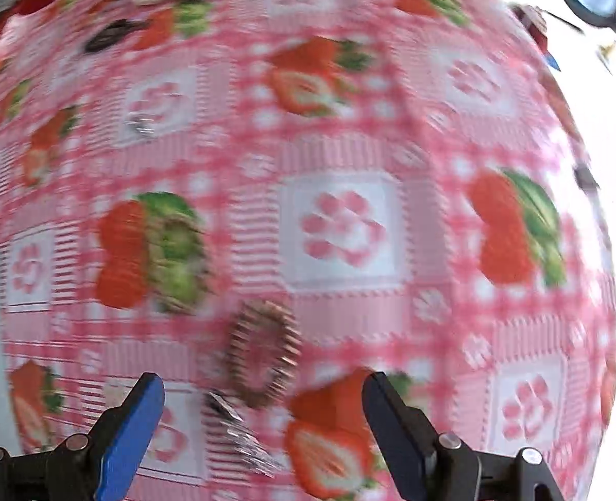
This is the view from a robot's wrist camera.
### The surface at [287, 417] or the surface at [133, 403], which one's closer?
surface at [133, 403]

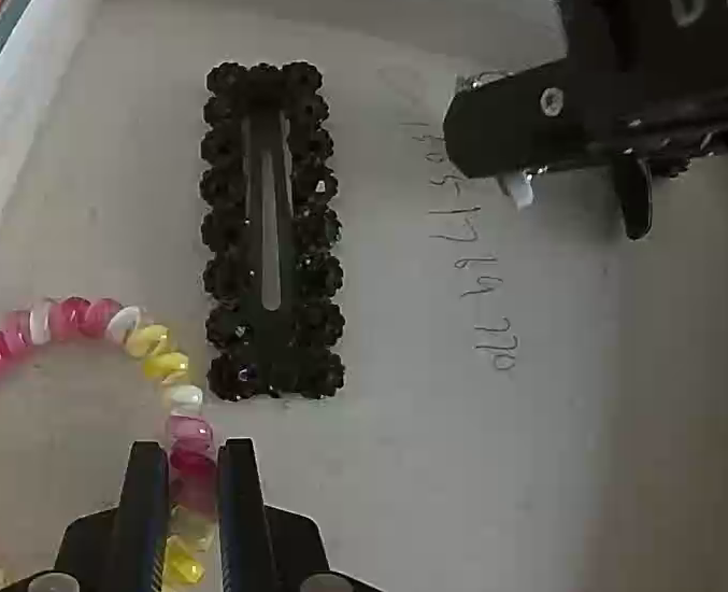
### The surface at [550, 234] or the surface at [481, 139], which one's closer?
surface at [481, 139]

